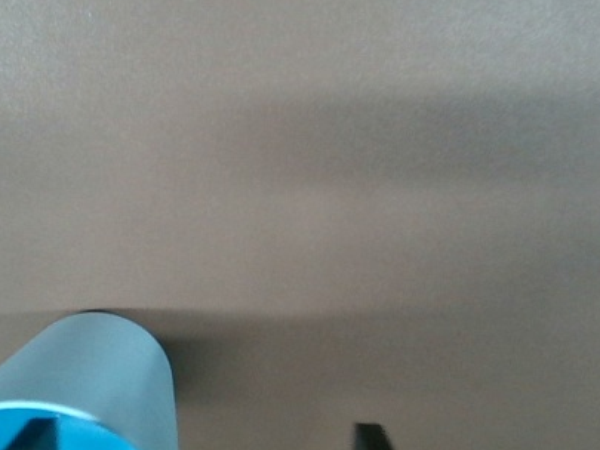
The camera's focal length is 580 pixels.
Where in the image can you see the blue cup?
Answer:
x=97, y=385
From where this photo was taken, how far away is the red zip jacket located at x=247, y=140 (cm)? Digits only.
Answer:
No red zip jacket in view.
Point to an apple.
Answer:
Not in view.
